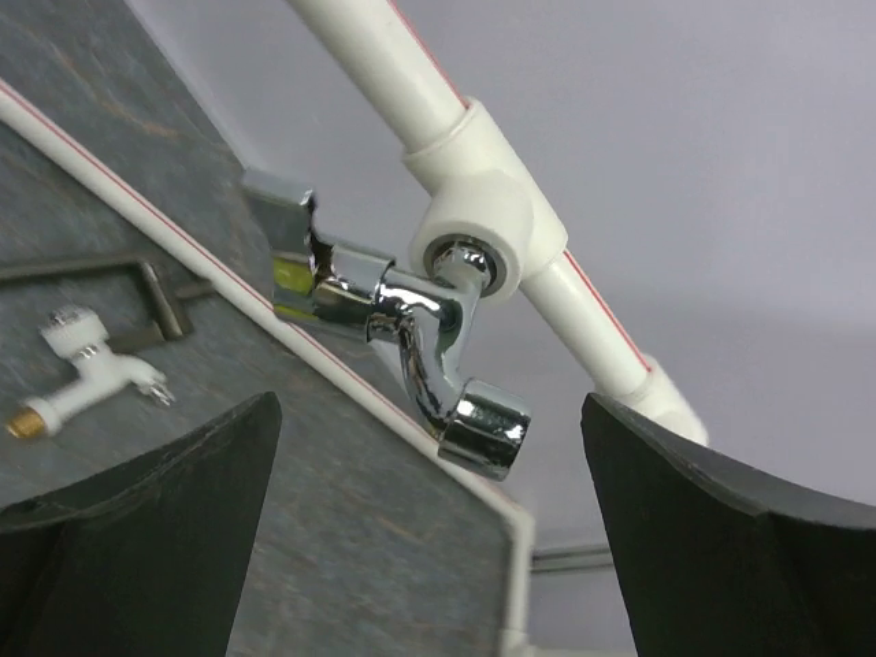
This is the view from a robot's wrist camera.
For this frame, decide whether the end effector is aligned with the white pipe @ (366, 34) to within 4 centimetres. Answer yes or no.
no
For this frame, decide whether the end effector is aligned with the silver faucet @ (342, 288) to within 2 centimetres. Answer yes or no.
no
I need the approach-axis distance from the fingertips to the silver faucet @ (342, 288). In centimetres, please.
2.2 centimetres
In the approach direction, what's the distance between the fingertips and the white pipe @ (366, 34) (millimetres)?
87 millimetres
